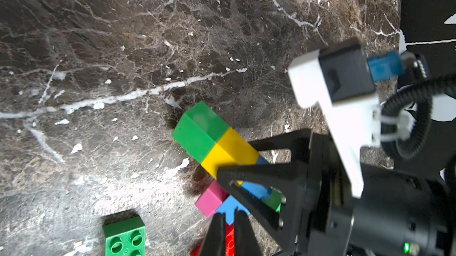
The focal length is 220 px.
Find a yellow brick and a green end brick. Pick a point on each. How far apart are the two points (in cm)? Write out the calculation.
Yellow brick: pixel (231, 152), depth ~ 18.1 cm
Green end brick: pixel (123, 233), depth ~ 18.6 cm
Gap across the image ~ 11.1 cm
Depth gap = 18.6 - 18.1 = 0.5 cm
Distance = sqrt(gap across the image**2 + depth gap**2) = sqrt(11.1**2 + 0.5**2) = 11.1 cm
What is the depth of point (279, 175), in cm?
15.4
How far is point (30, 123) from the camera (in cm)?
16.4
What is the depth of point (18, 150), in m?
0.161
